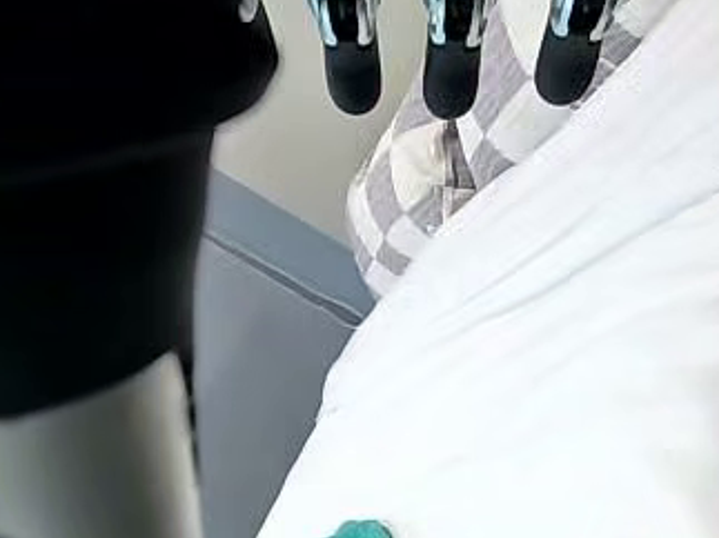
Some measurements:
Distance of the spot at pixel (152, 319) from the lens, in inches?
2.4 in.
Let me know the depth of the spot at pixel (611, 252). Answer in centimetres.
43.7 cm.
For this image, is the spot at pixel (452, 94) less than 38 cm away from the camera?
Yes.
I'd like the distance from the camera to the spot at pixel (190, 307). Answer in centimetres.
6.4 cm.
